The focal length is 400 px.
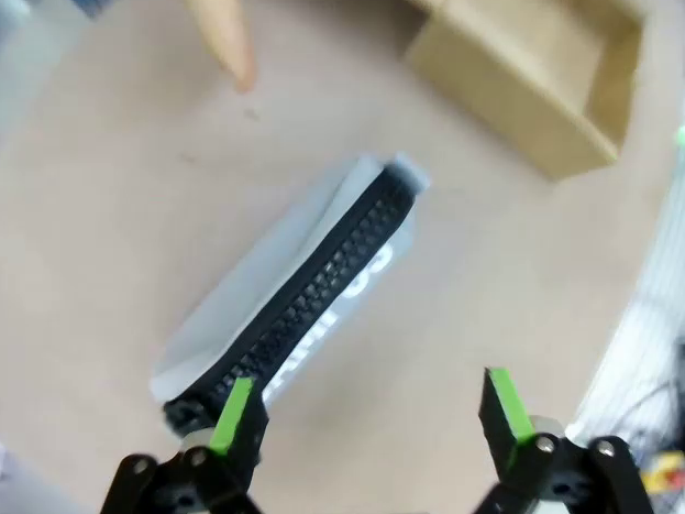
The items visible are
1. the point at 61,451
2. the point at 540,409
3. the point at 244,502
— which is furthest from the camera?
the point at 540,409

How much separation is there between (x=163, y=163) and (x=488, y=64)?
0.830 ft

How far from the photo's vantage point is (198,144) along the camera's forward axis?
0.927 ft

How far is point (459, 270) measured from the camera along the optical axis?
319mm

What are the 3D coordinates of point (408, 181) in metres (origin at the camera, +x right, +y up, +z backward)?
(0.041, 0.047, -0.242)

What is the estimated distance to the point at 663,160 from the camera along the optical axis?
0.385 m

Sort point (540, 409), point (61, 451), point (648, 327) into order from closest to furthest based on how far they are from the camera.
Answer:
point (61, 451) < point (540, 409) < point (648, 327)

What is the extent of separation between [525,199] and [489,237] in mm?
54

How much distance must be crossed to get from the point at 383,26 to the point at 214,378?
31.4 centimetres

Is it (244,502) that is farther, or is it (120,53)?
(120,53)

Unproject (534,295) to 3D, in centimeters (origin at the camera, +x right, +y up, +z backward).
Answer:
(17.5, -3.5, -33.3)

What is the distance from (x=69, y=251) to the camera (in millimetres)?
260

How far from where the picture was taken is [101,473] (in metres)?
0.259

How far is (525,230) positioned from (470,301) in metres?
0.085

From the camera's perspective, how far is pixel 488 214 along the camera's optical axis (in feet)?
1.074

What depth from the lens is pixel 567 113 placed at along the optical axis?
0.821 feet

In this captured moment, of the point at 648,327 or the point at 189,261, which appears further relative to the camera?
the point at 648,327

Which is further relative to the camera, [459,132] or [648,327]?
[648,327]

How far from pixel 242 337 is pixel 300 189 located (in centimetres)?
13.7

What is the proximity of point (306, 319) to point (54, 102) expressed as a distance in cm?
28.2

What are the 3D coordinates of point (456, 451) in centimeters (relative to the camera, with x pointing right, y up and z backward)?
(10.1, -17.2, -31.5)

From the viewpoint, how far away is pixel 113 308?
0.266 m

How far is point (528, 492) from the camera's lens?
7.5 cm
